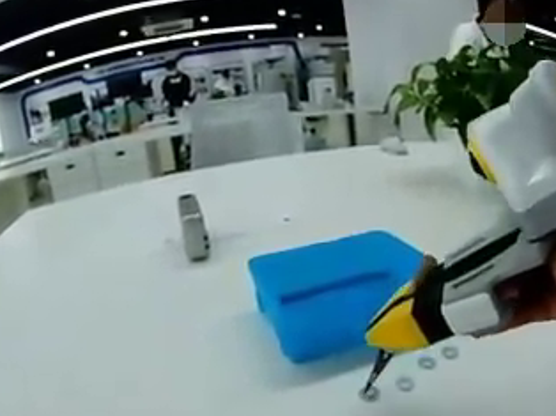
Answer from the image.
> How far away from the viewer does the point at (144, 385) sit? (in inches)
around 11.2 inches
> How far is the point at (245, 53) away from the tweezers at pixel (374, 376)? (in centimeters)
around 545.7 centimeters
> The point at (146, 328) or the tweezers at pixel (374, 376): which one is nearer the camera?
the tweezers at pixel (374, 376)
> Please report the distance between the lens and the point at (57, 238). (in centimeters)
around 69.7 centimeters
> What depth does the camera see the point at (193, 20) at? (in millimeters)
around 4932 millimeters
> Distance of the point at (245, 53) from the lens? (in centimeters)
around 514.2 centimeters
